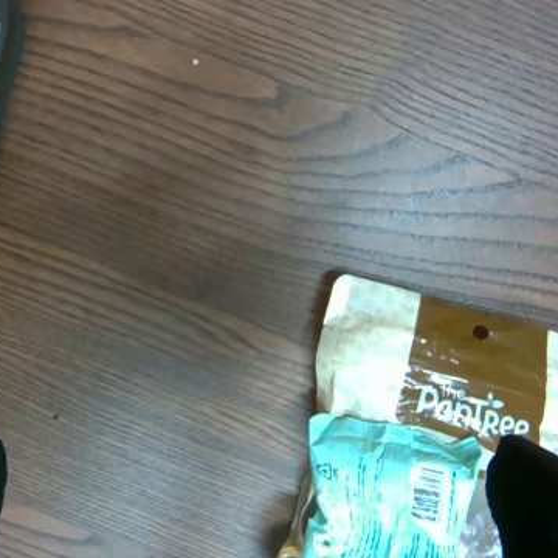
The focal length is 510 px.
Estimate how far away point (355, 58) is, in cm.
25.1
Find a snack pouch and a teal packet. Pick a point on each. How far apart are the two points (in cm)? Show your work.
Snack pouch: at (439, 366), depth ≈ 24.3 cm
Teal packet: at (394, 475), depth ≈ 23.6 cm
Offset across the image ≈ 5.5 cm
Depth offset = 24.3 - 23.6 = 0.7 cm
Straight-line distance = √(offset across the image² + depth offset²) = √(5.5² + 0.7²) = 5.5 cm
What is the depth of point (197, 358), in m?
0.28
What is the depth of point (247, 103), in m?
0.26
